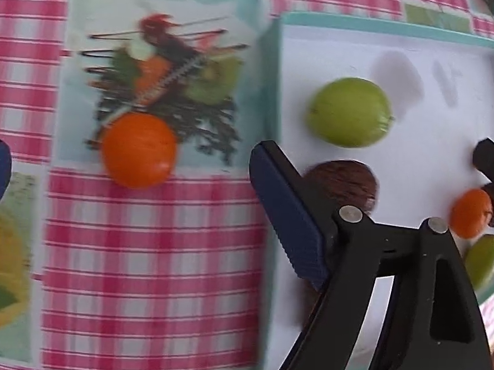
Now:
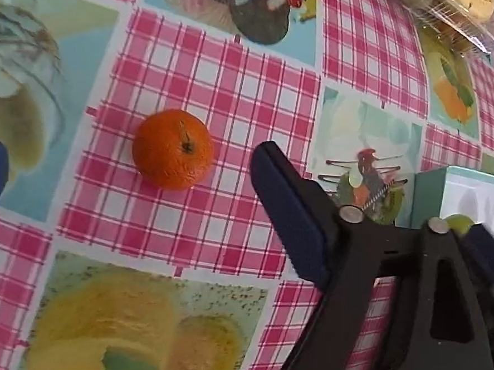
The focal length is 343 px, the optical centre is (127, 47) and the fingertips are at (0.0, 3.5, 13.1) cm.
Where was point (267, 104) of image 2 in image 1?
out of view
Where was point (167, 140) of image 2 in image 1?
out of view
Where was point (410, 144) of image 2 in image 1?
[238, 2]
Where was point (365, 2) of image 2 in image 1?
out of view
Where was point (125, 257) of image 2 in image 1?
out of view
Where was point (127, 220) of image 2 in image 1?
out of view
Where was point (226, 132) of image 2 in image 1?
out of view
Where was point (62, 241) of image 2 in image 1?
out of view
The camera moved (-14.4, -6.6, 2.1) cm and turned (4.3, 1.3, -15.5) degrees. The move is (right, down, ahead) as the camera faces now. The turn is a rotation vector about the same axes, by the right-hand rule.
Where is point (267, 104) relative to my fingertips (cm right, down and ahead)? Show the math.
Same point in image 1: out of view, so can't triangulate
Depth ≈ 17.7 cm
Right of the camera ≈ 7.8 cm
Down from the camera ≈ 3.2 cm
From the fingertips = (right, down, depth) - fingertips = (7.8, 3.2, 17.7) - (0.0, 3.5, 13.1) = (7.8, -0.3, 4.6) cm
Between the fingers? no
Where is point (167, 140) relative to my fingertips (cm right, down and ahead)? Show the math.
Same point in image 1: out of view, so can't triangulate
Depth ≈ 13.6 cm
Right of the camera = (x - centre x) * depth / focal length = (167 - 127) * 13.6 / 343 = 1.6 cm
Down from the camera = (y - centre y) * depth / focal length = (140 - 47) * 13.6 / 343 = 3.7 cm
From the fingertips = (right, down, depth) - fingertips = (1.6, 3.7, 13.6) - (0.0, 3.5, 13.1) = (1.6, 0.2, 0.5) cm
Between the fingers? yes
